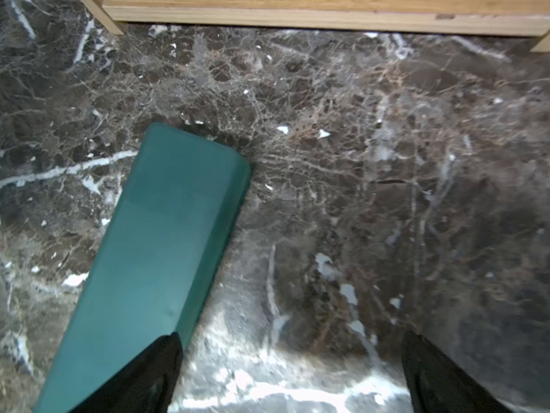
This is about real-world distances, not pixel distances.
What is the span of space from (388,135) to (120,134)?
20.4 cm

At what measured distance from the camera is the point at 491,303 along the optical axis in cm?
12.6

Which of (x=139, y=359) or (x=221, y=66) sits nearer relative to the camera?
(x=139, y=359)

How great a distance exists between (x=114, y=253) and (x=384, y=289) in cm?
16.8

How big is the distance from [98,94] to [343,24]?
20.1 centimetres

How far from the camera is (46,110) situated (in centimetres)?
21.3

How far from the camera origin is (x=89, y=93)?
0.21m

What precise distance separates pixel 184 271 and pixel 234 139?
91 mm

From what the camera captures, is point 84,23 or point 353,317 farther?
point 84,23

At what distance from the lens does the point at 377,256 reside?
142mm

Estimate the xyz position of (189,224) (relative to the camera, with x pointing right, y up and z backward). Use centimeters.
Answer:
(-5.0, -1.0, -14.1)

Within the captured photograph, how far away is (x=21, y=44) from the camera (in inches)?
9.02

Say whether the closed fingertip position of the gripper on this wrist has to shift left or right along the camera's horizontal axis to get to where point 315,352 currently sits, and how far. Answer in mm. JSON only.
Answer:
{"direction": "right", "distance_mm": 20}

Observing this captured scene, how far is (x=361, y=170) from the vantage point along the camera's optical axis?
0.494 ft

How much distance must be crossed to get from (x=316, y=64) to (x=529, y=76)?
0.13 m

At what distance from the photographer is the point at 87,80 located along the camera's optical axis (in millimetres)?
208

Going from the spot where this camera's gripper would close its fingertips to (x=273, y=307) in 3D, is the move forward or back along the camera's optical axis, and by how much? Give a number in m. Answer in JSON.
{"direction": "forward", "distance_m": 0.057}

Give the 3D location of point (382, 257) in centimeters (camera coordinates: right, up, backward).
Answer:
(6.8, -3.0, -14.1)

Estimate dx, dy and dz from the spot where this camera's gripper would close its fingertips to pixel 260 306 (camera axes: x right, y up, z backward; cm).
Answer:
(-1.6, -1.0, -5.9)

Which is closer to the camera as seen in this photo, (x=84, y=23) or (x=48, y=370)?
(x=48, y=370)

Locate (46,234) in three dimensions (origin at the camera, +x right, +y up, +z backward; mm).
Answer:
(-183, -21, -197)

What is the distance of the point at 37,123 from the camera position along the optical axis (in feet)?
0.70

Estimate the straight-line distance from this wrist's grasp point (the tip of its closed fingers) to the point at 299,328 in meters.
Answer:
0.06

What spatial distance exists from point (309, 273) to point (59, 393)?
0.534ft

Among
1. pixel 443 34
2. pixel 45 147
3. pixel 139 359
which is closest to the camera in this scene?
pixel 139 359

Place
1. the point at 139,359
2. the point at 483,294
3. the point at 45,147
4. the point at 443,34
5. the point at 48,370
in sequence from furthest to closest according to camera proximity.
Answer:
1. the point at 45,147
2. the point at 48,370
3. the point at 443,34
4. the point at 483,294
5. the point at 139,359

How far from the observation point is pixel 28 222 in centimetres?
20.2
